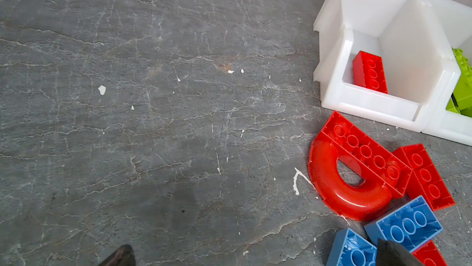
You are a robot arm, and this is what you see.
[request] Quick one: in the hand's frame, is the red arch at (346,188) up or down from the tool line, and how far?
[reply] 7.2cm down
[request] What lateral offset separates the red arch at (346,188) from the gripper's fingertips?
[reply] 8.5cm right
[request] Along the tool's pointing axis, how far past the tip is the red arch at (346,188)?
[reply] ~12.2cm
